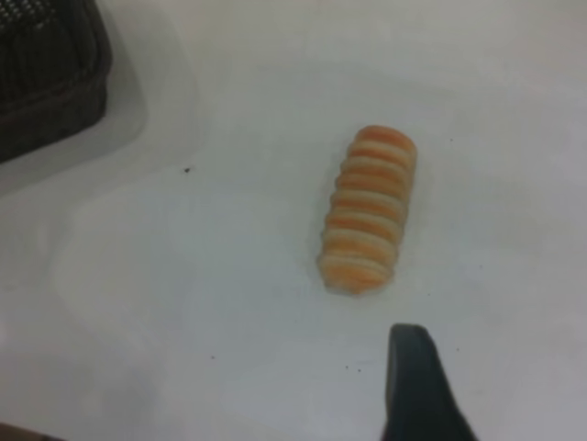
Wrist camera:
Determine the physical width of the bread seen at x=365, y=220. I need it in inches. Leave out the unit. 2.5
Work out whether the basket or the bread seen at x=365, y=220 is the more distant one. basket
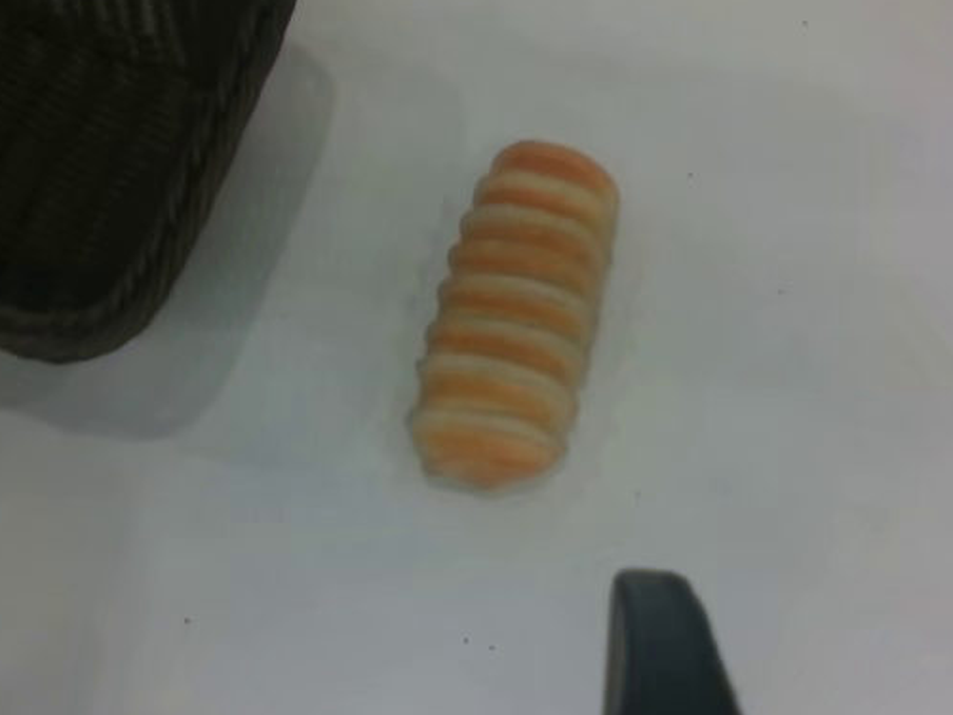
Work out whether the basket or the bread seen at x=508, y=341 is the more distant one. basket
